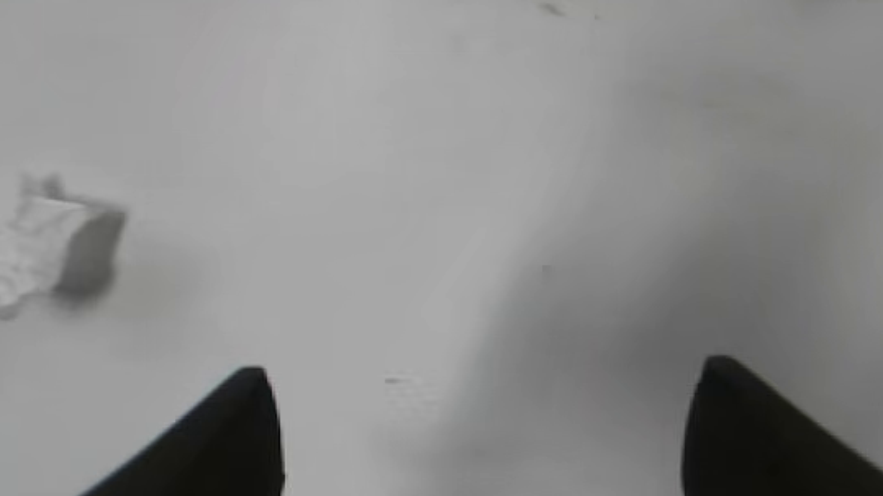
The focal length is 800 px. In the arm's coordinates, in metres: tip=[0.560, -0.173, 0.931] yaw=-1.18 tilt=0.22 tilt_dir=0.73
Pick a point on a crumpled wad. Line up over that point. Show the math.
Crumpled wad: at (40, 246)
Where the gripper would land: (509, 245)
Offset right in the picture ≈ -0.145 m
Offset up in the picture ≈ 0.001 m
Picture right, in the arm's axes = (cos(yaw), sin(yaw)) = (cos(-1.18), sin(-1.18)) = (0.381, -0.925)
Picture up, in the arm's axes = (-sin(yaw), cos(yaw)) = (0.925, 0.381)
Move = offset right × picture right + offset up × picture up = -0.145 × (0.381, -0.925) + 0.001 × (0.925, 0.381) = (-0.054, 0.135) m
New position = tip + move = (0.560, -0.173) + (-0.054, 0.135) = (0.506, -0.038) m
Length of the move = √((-0.054)² + 0.135²) = 0.145 m
Lined up before moving (within 0.02 m)? 0.145 ≥ 0.02, so no
